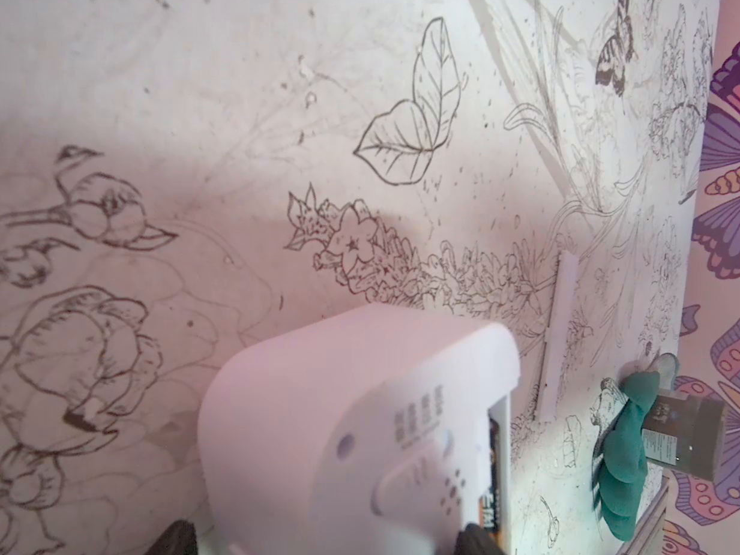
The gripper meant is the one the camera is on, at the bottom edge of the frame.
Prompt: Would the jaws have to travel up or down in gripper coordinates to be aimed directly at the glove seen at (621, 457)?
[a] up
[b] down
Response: b

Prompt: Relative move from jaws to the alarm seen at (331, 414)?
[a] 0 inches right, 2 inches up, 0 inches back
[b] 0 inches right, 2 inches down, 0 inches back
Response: a

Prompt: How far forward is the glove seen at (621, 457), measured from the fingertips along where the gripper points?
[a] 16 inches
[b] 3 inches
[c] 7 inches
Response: c

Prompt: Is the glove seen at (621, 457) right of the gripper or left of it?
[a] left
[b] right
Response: b

